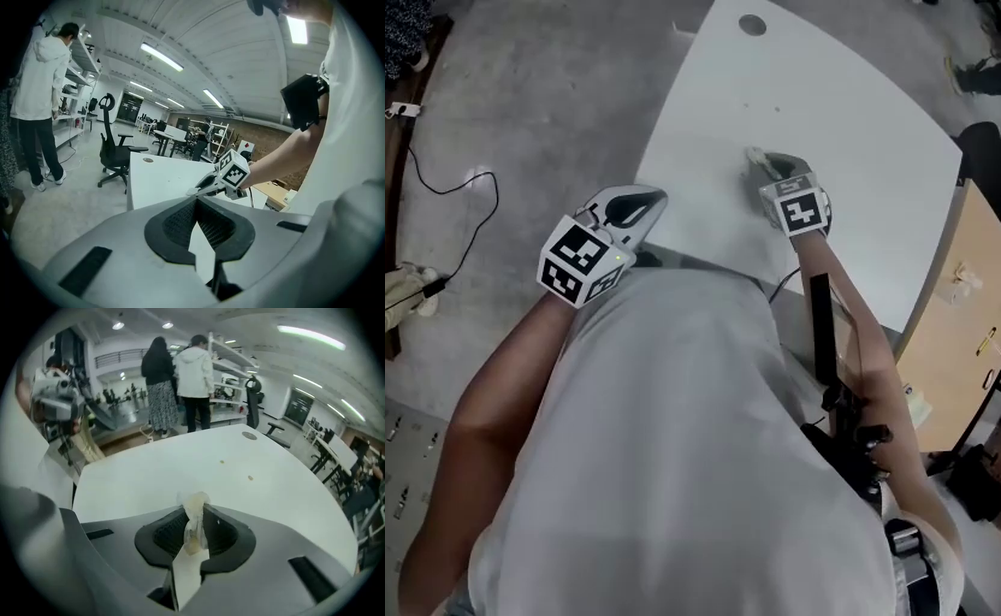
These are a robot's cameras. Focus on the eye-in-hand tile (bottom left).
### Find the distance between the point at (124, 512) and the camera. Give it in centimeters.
Looks like 10.4 cm.

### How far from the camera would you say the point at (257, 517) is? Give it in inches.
I'd estimate 4.4 in.

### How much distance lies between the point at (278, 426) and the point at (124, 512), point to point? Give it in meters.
approx 1.544 m

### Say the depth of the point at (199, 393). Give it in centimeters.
Estimated at 111.8 cm.

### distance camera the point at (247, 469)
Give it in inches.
It's roughly 7.1 in from the lens.

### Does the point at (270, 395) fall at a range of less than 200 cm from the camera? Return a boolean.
False

